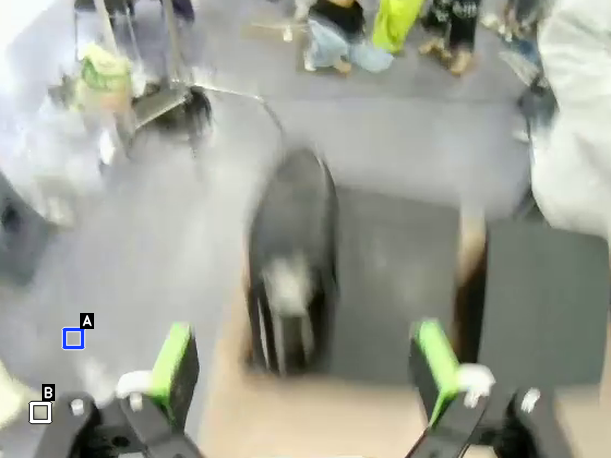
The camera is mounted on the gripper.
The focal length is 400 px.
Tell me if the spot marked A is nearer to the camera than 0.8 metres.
no
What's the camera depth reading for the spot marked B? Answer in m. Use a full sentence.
In this image, the depth of the spot marked B is roughly 1.06 metres.
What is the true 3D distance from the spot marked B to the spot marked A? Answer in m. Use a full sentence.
Measured point to point, the spot marked B and the spot marked A are 0.32 metres apart.
